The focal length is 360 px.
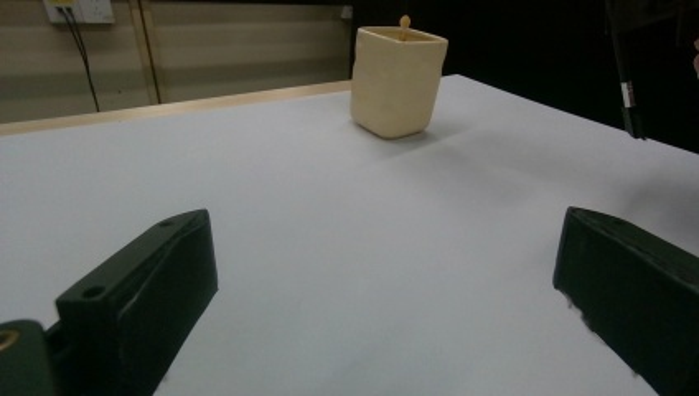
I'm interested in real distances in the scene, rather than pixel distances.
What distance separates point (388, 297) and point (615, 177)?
33.7 cm

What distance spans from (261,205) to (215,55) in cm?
138.5

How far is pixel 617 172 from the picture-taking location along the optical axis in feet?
1.344

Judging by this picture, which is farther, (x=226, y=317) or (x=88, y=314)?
(x=226, y=317)

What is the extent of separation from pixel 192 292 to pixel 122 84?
59.23 inches

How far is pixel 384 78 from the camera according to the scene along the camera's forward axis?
381 mm

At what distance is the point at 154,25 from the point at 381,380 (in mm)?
1482

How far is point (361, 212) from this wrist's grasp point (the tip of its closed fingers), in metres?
0.183

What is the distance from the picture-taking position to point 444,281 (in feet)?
0.785

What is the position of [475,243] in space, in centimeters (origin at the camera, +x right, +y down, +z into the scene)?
(9.7, 3.5, 27.7)

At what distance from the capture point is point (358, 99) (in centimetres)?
42.2

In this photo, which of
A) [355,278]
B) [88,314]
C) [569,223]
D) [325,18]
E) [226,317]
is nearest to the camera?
[88,314]

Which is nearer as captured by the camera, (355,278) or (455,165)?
(355,278)

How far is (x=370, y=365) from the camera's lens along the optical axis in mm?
184

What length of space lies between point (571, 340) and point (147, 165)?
35.3 centimetres

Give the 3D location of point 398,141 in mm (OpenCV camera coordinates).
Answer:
(57, -67, 422)

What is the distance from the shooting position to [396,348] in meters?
0.193

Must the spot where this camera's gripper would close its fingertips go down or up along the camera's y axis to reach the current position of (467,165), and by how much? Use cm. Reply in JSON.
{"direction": "up", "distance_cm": 4.2}

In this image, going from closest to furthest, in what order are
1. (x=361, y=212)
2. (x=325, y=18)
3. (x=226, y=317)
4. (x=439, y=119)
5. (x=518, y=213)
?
(x=226, y=317) < (x=361, y=212) < (x=518, y=213) < (x=439, y=119) < (x=325, y=18)

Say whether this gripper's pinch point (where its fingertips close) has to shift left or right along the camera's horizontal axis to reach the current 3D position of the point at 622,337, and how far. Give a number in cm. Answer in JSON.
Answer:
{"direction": "right", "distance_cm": 4.5}

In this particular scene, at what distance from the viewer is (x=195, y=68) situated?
1.424 metres

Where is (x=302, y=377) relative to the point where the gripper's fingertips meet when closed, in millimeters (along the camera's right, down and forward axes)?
(-33, 80, 61)

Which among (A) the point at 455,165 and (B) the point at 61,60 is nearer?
(A) the point at 455,165

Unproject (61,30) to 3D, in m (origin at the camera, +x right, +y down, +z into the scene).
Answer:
(-0.891, -0.519, 1.098)

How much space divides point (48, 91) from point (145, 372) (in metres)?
1.482

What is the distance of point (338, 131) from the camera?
429mm

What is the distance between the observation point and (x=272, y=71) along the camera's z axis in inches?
65.06
